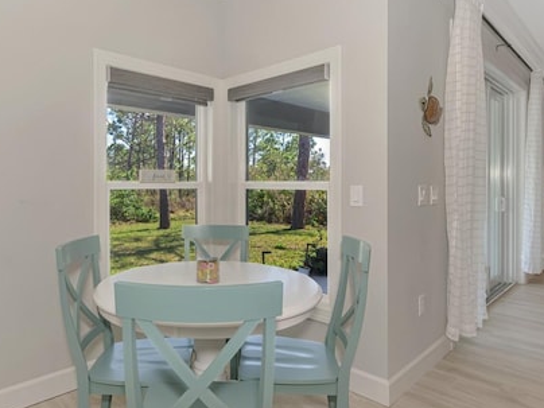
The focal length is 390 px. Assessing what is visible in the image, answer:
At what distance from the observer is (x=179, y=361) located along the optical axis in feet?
3.62

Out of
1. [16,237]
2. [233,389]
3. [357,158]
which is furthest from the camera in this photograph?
[357,158]

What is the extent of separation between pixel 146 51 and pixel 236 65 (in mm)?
719

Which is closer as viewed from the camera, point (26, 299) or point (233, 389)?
point (233, 389)

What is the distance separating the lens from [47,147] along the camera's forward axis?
197cm

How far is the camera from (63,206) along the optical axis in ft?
6.74

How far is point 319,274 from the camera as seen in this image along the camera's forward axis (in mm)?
2689

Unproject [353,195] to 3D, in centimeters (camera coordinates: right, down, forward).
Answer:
(45, -5, 233)

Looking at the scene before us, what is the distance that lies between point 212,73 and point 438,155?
1.68 metres

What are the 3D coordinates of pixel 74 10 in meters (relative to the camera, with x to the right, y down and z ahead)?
(-1.13, -1.11, 2.05)

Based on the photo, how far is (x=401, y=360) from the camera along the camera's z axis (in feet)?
7.91

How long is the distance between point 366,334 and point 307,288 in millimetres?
768

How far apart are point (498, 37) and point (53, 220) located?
13.4 feet

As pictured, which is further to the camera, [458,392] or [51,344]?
[458,392]

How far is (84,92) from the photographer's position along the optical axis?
2.11 metres

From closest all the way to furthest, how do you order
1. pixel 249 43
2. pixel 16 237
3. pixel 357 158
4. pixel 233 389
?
pixel 233 389 < pixel 16 237 < pixel 357 158 < pixel 249 43

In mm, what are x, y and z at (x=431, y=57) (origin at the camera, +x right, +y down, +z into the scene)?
(1012, -958, 2667)

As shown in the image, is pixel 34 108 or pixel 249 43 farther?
pixel 249 43

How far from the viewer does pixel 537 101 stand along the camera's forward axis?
502cm

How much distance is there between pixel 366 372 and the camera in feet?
7.62

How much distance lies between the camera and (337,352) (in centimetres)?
245

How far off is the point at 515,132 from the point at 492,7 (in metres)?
1.86

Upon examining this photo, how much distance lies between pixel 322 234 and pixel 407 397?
991 millimetres
